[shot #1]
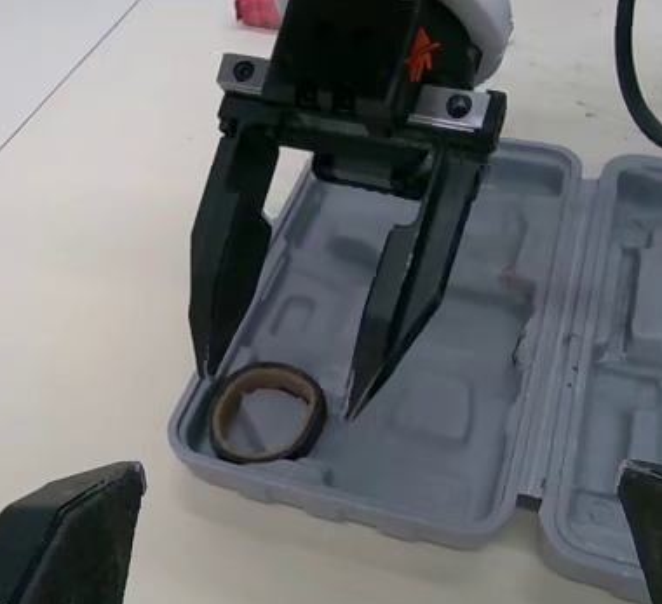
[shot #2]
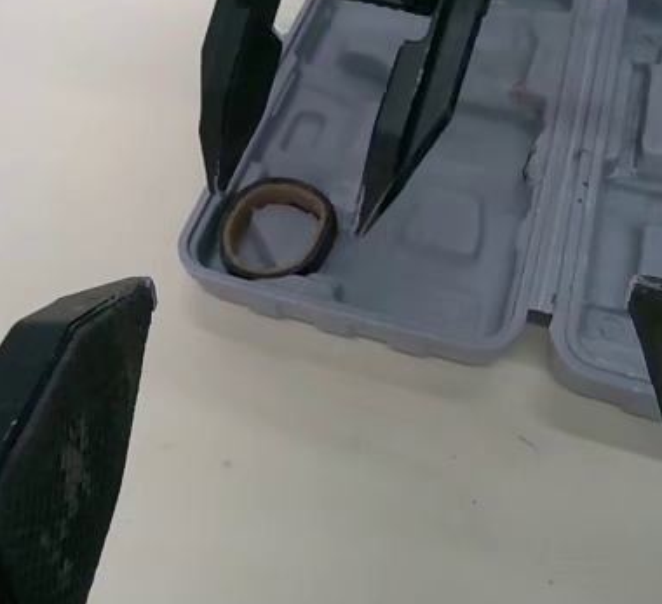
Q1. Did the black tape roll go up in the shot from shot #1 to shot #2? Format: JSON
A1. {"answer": "yes"}

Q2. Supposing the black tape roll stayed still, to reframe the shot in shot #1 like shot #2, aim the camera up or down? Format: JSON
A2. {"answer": "down"}

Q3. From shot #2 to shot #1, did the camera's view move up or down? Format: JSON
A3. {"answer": "up"}

